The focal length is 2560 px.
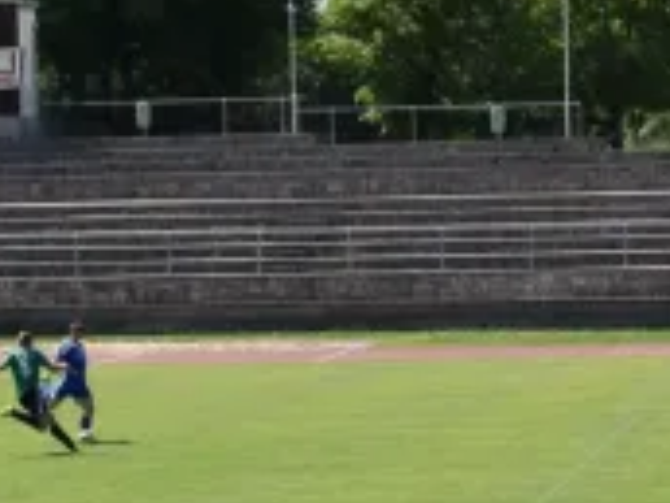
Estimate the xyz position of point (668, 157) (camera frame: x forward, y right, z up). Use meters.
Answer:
(71.84, 9.34, 2.62)

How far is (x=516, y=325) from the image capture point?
60.5m

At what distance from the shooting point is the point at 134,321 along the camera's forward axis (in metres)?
62.2

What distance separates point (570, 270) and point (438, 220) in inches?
269

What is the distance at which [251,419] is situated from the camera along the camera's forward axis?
37.5 metres

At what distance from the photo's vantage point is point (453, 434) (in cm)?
3392

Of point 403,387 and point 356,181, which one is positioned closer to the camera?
point 403,387

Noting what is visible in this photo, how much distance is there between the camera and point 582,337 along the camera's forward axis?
5789 centimetres

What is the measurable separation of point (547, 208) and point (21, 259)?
13.8 meters

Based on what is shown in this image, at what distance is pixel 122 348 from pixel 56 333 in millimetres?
4035

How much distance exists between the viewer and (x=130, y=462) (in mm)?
31105

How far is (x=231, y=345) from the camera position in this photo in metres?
58.2

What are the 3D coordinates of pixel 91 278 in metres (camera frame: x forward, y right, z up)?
(63.50, -6.04, -0.68)

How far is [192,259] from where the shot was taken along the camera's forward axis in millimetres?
65501

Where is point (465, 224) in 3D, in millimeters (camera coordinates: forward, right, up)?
(66883, 3408, 711)

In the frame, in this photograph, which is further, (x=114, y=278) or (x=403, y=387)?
(x=114, y=278)

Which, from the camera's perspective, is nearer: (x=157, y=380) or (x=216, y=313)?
(x=157, y=380)

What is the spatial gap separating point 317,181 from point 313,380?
83.3 feet

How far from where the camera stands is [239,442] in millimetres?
33543

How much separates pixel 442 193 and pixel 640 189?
17.7 feet

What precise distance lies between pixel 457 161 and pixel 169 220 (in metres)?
10.1
